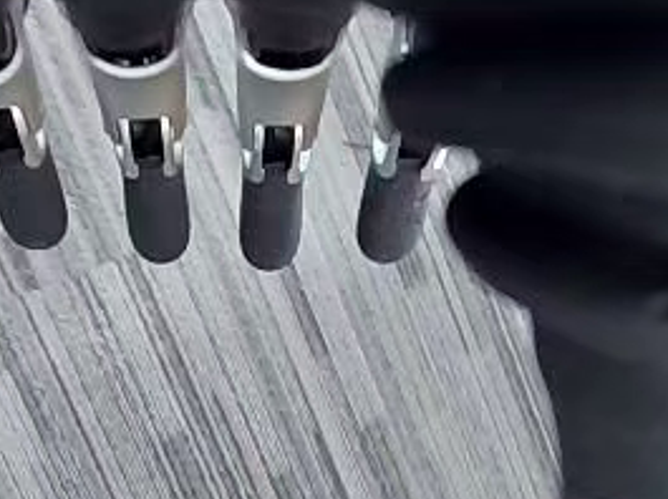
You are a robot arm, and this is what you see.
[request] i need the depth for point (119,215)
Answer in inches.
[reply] about 25.3 inches
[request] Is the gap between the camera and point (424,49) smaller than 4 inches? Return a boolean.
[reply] true
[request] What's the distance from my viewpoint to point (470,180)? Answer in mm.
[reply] about 65 millimeters
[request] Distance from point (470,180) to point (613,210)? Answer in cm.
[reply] about 1.4 centimeters
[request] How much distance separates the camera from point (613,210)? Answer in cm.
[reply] about 5.4 centimeters
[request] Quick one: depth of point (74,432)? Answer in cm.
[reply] about 58.3 centimeters
